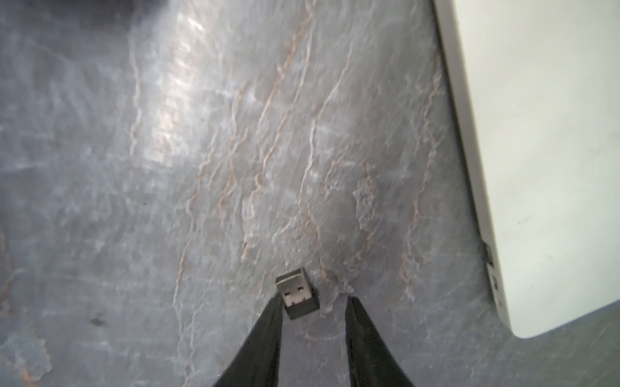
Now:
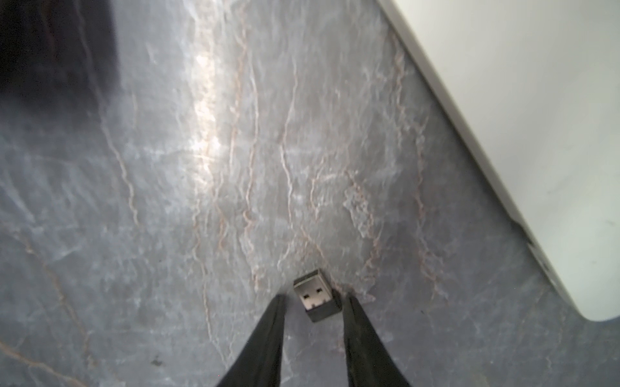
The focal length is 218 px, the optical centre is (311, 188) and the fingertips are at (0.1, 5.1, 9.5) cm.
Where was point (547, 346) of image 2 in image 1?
[475, 358]
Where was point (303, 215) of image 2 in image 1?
[313, 194]
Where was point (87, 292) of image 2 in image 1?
[35, 221]
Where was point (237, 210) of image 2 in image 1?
[250, 171]
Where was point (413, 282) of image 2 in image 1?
[390, 281]
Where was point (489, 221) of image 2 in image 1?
[463, 239]
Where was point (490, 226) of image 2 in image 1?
[463, 244]
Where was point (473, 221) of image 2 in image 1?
[452, 237]
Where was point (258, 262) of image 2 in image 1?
[253, 230]
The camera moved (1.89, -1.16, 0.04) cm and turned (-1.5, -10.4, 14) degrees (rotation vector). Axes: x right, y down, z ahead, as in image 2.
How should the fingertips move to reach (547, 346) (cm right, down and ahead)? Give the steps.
Same point in image 1: (475, 358)
Lens distortion: small
Without the rotation = (475, 358) rotated by (1.5, 10.4, -14) degrees = (589, 324)
Parallax in x = 589 - 547 = 42 px
Pixels from centre = 589 - 311 = 278 px
Depth = (focal length * move right - pixels from centre * move ahead) / parallax = (218 * 1.89 - 278 * 0.04) / 42 = (412.02 - 11.12) / 42 = 400.9 / 42 = 9.5 cm
Right of the camera: about 10.3 cm
Down from the camera: about 6.5 cm
From the fingertips = (right, down, depth) - fingertips = (10.3, 6.5, 9.5) - (0.1, 5.1, 9.5) = (10.2, 1.4, 0.0) cm
Between the fingers? no
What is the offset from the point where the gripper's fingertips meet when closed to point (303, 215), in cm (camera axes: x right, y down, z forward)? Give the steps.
Same point in image 1: (313, 194)
Lens distortion: small
Without the rotation = (313, 194) rotated by (1.5, 10.4, -14) degrees = (353, 183)
Parallax in x = 353 - 303 = 50 px
Pixels from centre = 353 - 311 = 42 px
Depth = (focal length * move right - pixels from centre * move ahead) / parallax = (218 * 1.89 - 42 * 0.04) / 50 = (412.02 - 1.68) / 50 = 410.34 / 50 = 8.2 cm
Right of the camera = (x - centre x) * depth / focal length = (303 - 311) * 8.2 / 218 = -0.3 cm
Down from the camera = (y - centre y) * depth / focal length = (215 - 188) * 8.2 / 218 = 1.0 cm
From the fingertips = (right, down, depth) - fingertips = (-0.3, 1.0, 8.2) - (0.1, 5.1, 9.5) = (-0.4, -4.1, -1.3) cm
Between the fingers? no
